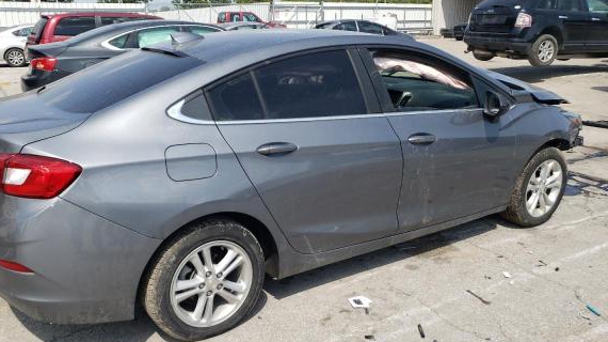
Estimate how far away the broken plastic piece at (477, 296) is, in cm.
356.2
